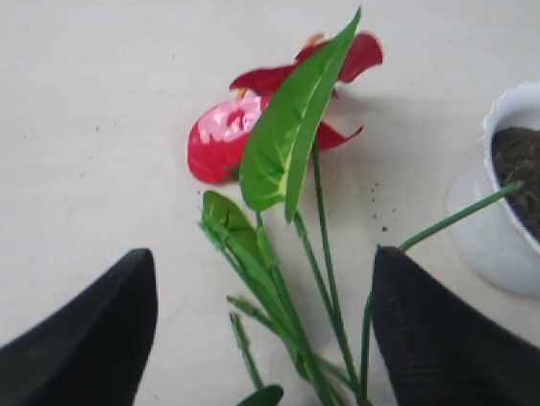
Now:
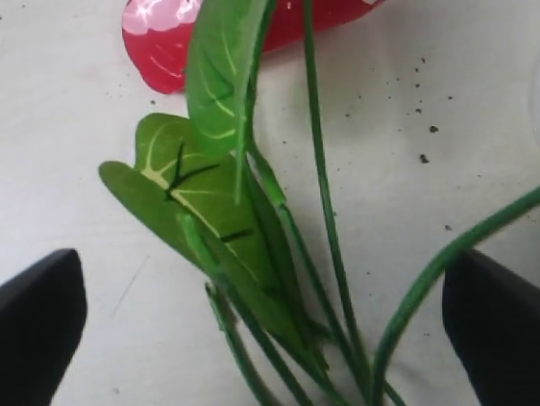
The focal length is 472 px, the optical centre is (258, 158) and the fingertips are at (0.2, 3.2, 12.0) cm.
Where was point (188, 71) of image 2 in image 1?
[244, 160]
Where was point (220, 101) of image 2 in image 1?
[269, 176]
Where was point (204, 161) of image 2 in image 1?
[241, 223]
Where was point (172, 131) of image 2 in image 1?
[222, 202]
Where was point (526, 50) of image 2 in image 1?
[440, 185]
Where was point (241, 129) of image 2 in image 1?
[284, 192]
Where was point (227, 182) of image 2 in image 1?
[254, 239]
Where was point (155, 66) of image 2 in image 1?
[206, 166]
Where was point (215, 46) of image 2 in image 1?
[268, 145]
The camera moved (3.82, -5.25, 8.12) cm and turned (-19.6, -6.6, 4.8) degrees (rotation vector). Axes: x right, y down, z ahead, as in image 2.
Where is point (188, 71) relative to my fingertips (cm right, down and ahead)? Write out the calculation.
Match in image 1: (244, 160)
Lens distortion: small
Without the rotation = (244, 160) rotated by (19.6, 6.6, -4.8) degrees = (293, -9)
Shift in x = 293 - 188 = 105 px
Pixels from centre = 293 - 258 = 35 px
Depth = (focal length × move right - pixels from centre × move ahead) / shift = (472 × 3.82 - 35 × 8.12) / 105 = (1803.04 - 284.2) / 105 = 1518.84 / 105 = 14.5 cm
Right of the camera = (x - centre x) × depth / focal length = (188 - 258) × 14.5 / 472 = -2.2 cm
Down from the camera = (y - centre y) × depth / focal length = (71 - 158) × 14.5 / 472 = -2.7 cm
From the fingertips = (right, down, depth) - fingertips = (-2.2, -2.7, 14.5) - (0.2, 3.2, 12.0) = (-2.4, -5.9, 2.5) cm
Between the fingers? no
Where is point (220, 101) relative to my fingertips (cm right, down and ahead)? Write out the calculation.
Match in image 1: (269, 176)
Lens distortion: small
Without the rotation = (269, 176) rotated by (19.6, 6.6, -4.8) degrees = (321, 6)
Shift in x = 321 - 220 = 101 px
Pixels from centre = 321 - 258 = 63 px
Depth = (focal length × move right - pixels from centre × move ahead) / shift = (472 × 3.82 - 63 × 8.12) / 101 = (1803.04 - 511.56) / 101 = 1291.48 / 101 = 12.8 cm
Right of the camera = (x - centre x) × depth / focal length = (220 - 258) × 12.8 / 472 = -1.0 cm
Down from the camera = (y - centre y) × depth / focal length = (101 - 158) × 12.8 / 472 = -1.5 cm
From the fingertips = (right, down, depth) - fingertips = (-1.0, -1.5, 12.8) - (0.2, 3.2, 12.0) = (-1.2, -4.7, 0.8) cm
Between the fingers? no
